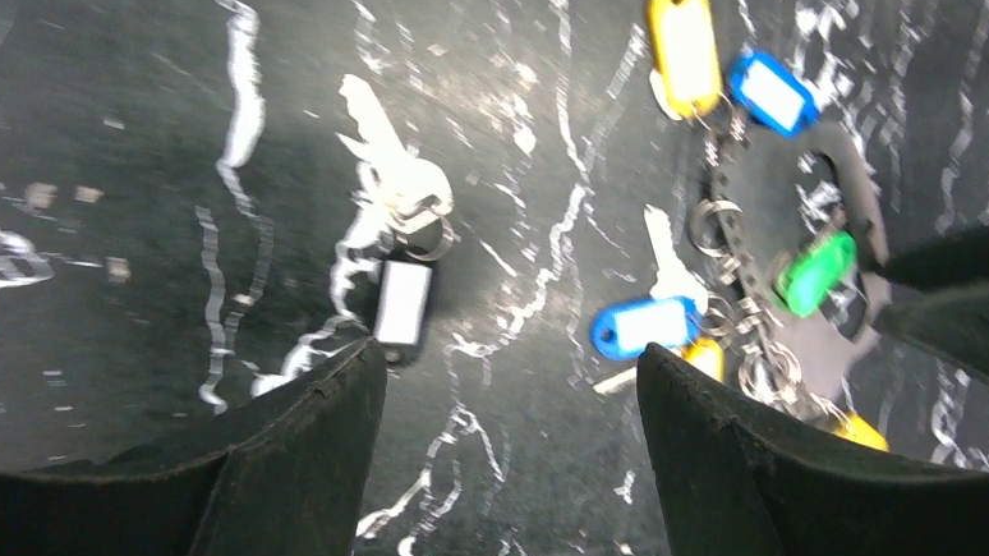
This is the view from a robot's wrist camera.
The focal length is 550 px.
Relative to the camera, the white-tagged key at (676, 281) sits at a depth of 23.5 centimetres.
The remaining forward travel before the fingers are even with the green key at (815, 272) is 8.2 centimetres.
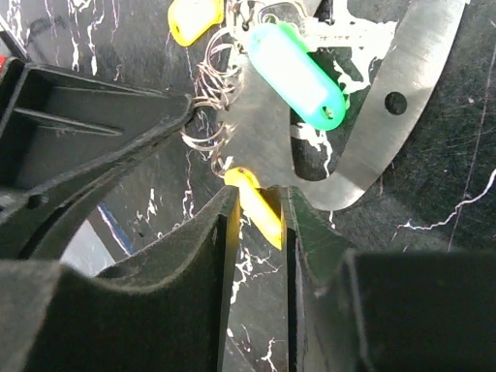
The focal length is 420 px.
Relative to the camera, the yellow tag at (198, 6) sits at a depth of 19.8 centimetres.
